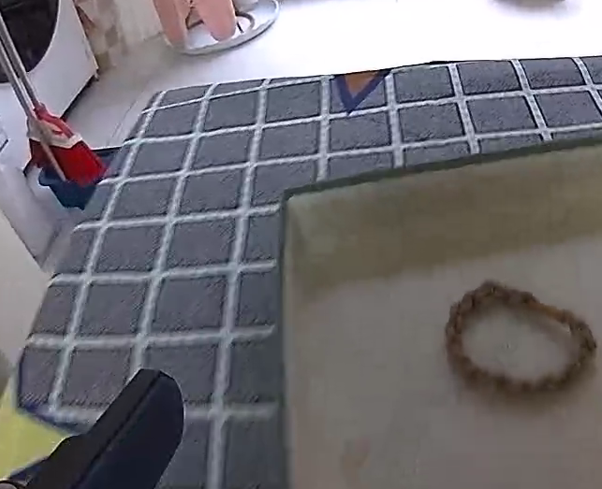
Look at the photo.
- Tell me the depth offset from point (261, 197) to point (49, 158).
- That's about 897 millimeters.
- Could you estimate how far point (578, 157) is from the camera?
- Depth: 246 millimeters.
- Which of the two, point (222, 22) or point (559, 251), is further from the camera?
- I'd go with point (222, 22).
